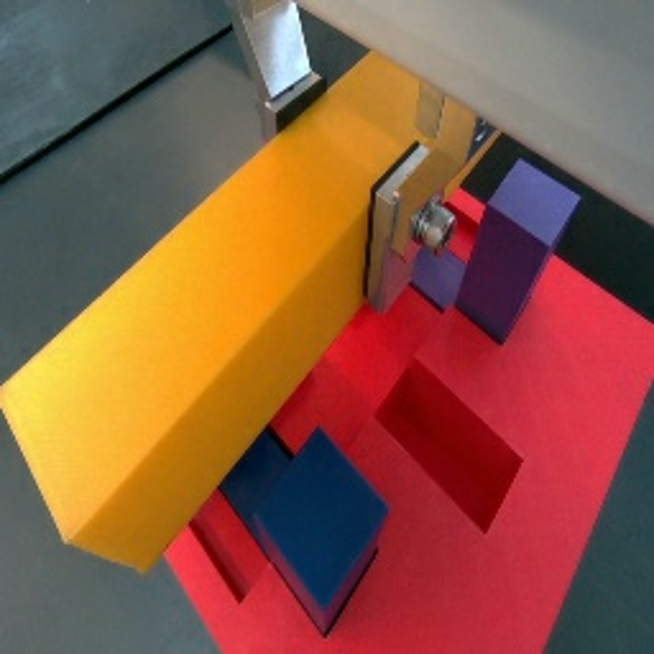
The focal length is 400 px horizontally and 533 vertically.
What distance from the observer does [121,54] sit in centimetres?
39.2

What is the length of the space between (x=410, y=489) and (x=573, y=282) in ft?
0.45

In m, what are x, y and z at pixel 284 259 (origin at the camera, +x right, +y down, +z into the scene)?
(-0.009, -0.013, 0.103)

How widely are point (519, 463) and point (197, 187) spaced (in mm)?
286

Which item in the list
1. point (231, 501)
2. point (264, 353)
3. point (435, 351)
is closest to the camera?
point (264, 353)

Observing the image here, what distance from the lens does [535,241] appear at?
167 millimetres

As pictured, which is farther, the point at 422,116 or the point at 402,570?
the point at 402,570

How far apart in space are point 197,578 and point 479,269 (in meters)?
0.17

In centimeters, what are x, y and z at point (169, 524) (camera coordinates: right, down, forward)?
(-3.9, 3.9, 10.4)

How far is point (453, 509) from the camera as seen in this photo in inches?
6.83

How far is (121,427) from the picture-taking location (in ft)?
0.28

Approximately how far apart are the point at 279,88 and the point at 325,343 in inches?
2.46

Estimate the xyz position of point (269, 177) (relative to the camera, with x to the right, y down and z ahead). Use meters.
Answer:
(-0.015, -0.033, 0.117)

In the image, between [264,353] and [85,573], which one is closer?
[264,353]

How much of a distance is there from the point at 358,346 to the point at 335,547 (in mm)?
115

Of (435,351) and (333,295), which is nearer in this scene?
(333,295)

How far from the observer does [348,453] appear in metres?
0.18

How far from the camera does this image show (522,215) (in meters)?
0.17

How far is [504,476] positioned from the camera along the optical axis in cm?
19.9

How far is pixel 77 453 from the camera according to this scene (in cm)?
8.2

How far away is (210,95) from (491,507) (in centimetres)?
36.7

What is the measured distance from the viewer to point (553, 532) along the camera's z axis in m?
0.17

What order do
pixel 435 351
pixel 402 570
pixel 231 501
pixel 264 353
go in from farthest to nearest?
pixel 435 351 > pixel 231 501 > pixel 402 570 > pixel 264 353
